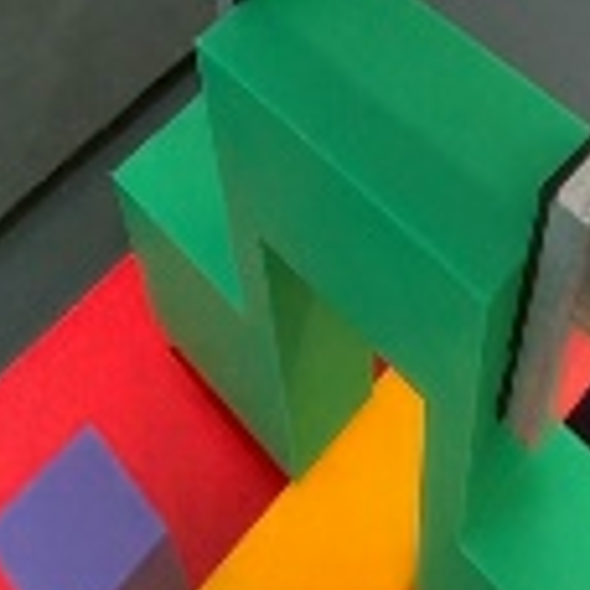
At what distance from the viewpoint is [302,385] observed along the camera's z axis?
0.199m

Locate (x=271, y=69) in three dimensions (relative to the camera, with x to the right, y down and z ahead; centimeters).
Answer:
(-0.4, -2.8, 14.2)

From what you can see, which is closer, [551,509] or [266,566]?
[551,509]

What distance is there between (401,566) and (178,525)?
0.235ft

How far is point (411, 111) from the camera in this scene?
0.135 m

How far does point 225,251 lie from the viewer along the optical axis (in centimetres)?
20.2

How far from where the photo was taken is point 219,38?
0.482 feet

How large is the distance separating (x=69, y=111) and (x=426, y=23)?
0.254m

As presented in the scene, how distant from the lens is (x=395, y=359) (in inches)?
5.62

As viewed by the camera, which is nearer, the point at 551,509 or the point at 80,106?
the point at 551,509

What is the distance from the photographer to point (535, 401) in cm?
12.8

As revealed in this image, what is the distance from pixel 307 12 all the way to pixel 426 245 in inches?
1.80

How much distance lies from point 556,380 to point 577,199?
0.084 feet

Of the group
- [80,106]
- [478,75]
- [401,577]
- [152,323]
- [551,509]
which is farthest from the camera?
[80,106]

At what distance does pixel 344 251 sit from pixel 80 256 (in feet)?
0.768

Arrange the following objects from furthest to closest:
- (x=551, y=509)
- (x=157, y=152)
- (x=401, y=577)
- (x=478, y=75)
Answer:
(x=157, y=152) → (x=401, y=577) → (x=551, y=509) → (x=478, y=75)

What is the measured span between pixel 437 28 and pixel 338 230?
32 mm

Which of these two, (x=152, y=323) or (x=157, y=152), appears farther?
(x=152, y=323)

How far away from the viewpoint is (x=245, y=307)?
18.8cm

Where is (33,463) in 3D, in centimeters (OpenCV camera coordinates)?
(-7.9, 3.9, 24.8)

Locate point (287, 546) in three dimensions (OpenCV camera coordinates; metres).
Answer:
(-0.002, 0.047, 0.200)

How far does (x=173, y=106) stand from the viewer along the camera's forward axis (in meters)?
0.389

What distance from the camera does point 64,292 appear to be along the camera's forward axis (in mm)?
344
